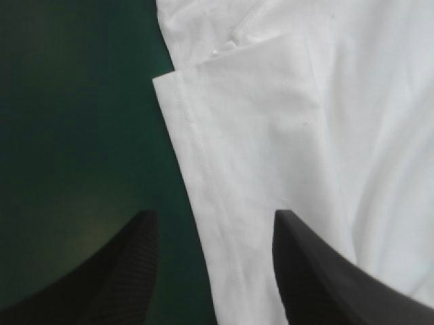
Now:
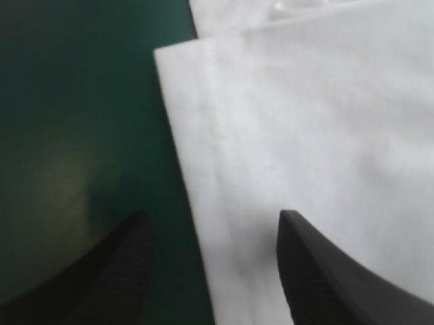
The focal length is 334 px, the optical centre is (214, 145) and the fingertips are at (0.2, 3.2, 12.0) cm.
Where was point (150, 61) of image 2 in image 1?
[149, 85]
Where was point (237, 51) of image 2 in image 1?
[194, 76]
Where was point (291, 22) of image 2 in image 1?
[218, 58]
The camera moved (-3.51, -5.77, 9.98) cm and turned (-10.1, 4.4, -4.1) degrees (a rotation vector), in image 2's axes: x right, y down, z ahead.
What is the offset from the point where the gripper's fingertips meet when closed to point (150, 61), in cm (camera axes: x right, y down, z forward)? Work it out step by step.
In image 1: (149, 85)
Lens distortion: small
With the camera's turn undone = (149, 85) rotated by (10.1, -4.4, 4.1) degrees = (125, 14)
Parallax in y = 14 - 61 = -47 px
Pixels from centre = 14 - 145 = -131 px
Depth = (focal length · move down - pixels from centre · move ahead) / parallax = (334 · (-5.77) - (-131) · 9.98) / (-47) = (-1927.18 - (-1307.38)) / (-47) = -619.8 / (-47) = 13.2 cm
Right of the camera = (x - centre x) · depth / focal length = (150 - 214) · 13.2 / 334 = -2.5 cm
Down from the camera = (y - centre y) · depth / focal length = (61 - 145) · 13.2 / 334 = -3.3 cm
Offset = (right, down, depth) - fingertips = (-2.5, -3.3, 13.2) - (0.2, 3.2, 12.0) = (-2.7, -6.5, 1.2) cm
Would the fingertips close on that exact spot? no
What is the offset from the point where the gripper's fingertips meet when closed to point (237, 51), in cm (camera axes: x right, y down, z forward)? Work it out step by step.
In image 1: (194, 76)
Lens distortion: small
With the camera's turn undone = (194, 76) rotated by (10.1, -4.4, 4.1) degrees = (174, 9)
Parallax in x = 174 - 237 = -63 px
Pixels from centre = 174 - 214 = -40 px
Depth = (focal length · move right - pixels from centre · move ahead) / parallax = (334 · (-3.51) - (-40) · 9.98) / (-63) = (-1172.34 - (-399.2)) / (-63) = -773.14 / (-63) = 12.3 cm
Right of the camera = (x - centre x) · depth / focal length = (237 - 214) · 12.3 / 334 = 0.8 cm
Down from the camera = (y - centre y) · depth / focal length = (51 - 145) · 12.3 / 334 = -3.5 cm
Offset = (right, down, depth) - fingertips = (0.8, -3.5, 12.3) - (0.2, 3.2, 12.0) = (0.6, -6.7, 0.3) cm
Would the fingertips close on that exact spot? no
